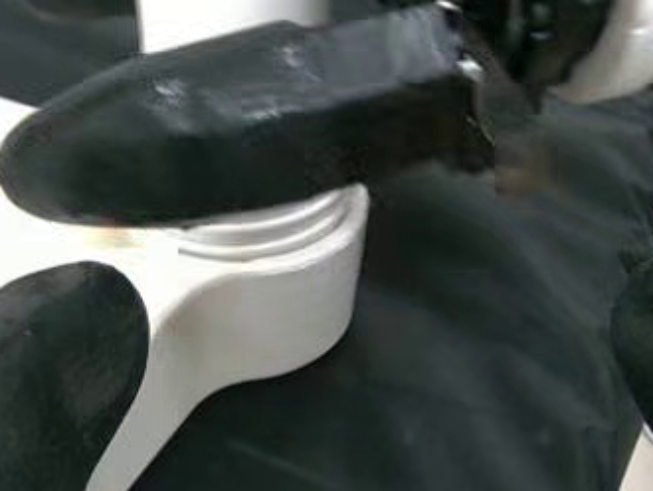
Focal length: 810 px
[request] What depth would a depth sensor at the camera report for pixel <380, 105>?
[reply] 10.1 cm
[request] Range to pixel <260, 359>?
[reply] 20.2 cm
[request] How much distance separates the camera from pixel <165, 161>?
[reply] 10.0 cm
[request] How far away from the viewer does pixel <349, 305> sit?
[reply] 21.0 cm
